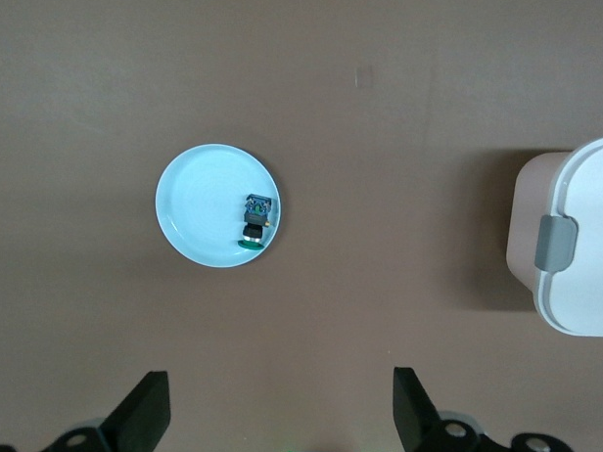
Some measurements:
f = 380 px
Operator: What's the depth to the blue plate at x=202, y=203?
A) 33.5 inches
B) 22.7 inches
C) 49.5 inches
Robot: B
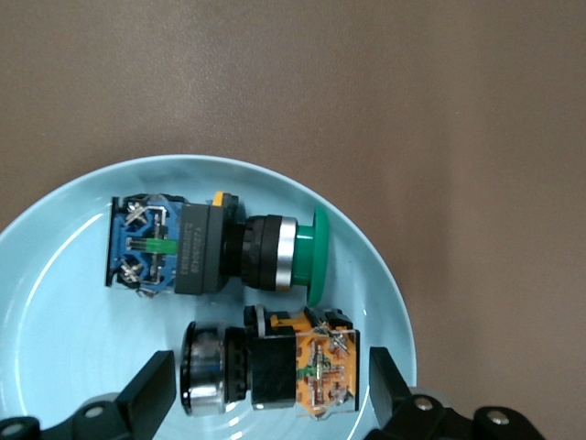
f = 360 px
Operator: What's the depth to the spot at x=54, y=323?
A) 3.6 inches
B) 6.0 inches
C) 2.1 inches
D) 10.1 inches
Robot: B
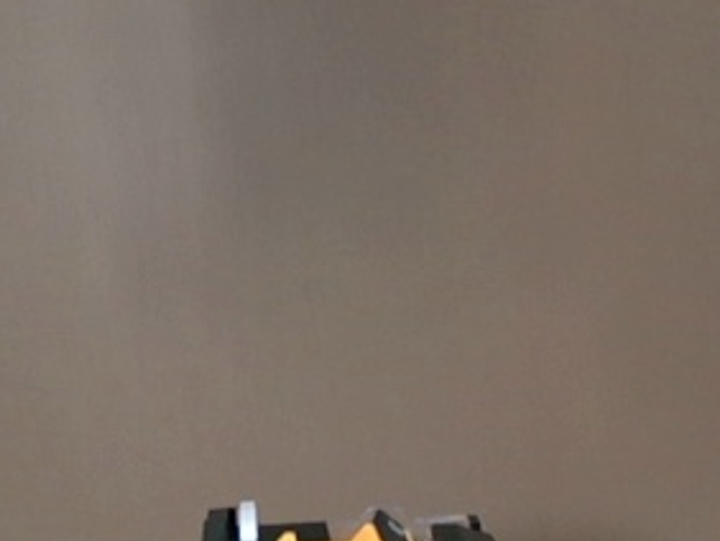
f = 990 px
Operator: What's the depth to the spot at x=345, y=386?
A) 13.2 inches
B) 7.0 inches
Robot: A
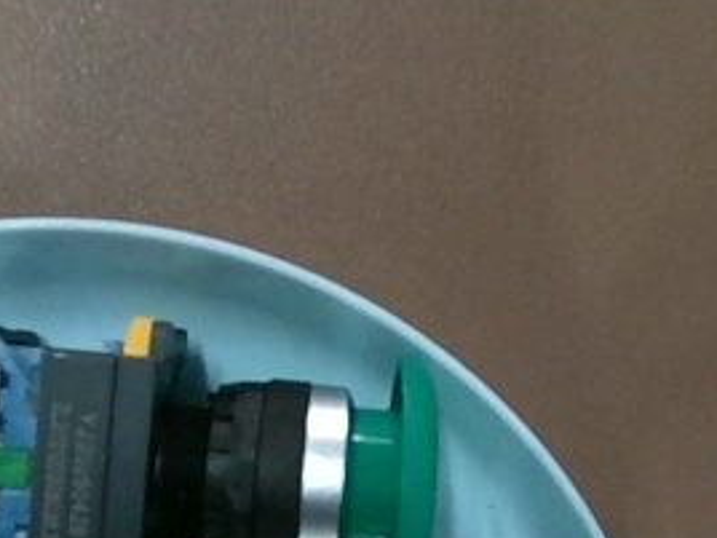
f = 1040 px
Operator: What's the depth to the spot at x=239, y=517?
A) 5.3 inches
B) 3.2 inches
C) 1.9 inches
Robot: A
